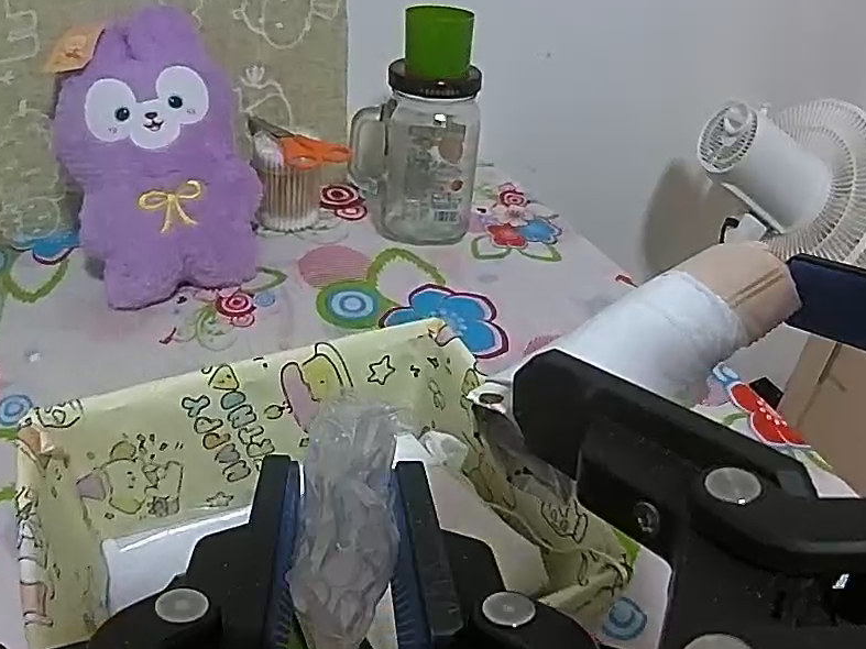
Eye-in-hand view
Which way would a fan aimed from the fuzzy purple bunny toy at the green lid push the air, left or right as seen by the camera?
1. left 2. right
2. right
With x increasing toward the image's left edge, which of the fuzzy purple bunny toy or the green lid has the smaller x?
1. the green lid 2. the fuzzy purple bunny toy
1. the green lid
